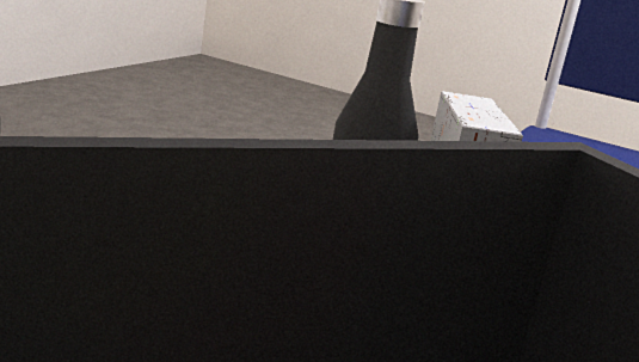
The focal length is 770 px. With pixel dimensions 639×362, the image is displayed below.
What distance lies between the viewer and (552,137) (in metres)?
1.90

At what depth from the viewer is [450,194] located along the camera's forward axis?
0.43 metres

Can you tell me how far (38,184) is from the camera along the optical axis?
0.33 metres

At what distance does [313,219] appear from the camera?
0.40 meters

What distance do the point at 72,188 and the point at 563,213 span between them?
0.29 m

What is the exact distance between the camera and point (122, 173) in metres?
0.34

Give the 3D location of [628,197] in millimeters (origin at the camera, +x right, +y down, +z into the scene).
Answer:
(167, 9, 430)

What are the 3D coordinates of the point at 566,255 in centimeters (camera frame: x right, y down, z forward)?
(14.7, 4.4, 47.1)

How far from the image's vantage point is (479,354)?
0.49 m

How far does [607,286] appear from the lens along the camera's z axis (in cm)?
44.4

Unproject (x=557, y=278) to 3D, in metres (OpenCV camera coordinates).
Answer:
(0.143, 0.059, 0.478)

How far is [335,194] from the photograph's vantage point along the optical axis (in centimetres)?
39.6

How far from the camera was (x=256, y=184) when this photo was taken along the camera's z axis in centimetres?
37.3
